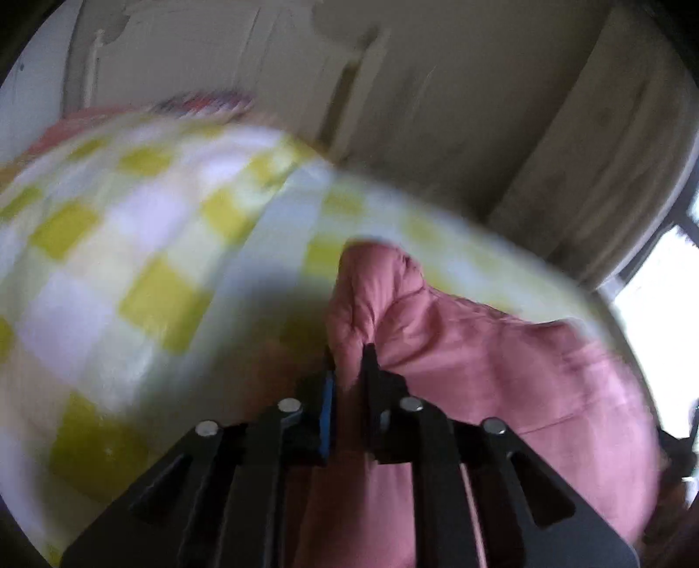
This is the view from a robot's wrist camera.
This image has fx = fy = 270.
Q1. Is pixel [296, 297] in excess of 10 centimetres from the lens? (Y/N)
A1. Y

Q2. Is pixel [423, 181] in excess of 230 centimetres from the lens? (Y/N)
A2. N

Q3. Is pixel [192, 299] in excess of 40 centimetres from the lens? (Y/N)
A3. N

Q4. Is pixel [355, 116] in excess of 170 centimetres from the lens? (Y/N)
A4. N

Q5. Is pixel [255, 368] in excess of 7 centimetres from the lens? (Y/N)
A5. Y

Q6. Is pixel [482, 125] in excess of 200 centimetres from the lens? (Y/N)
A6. N

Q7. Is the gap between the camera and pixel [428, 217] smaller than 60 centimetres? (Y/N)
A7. Y

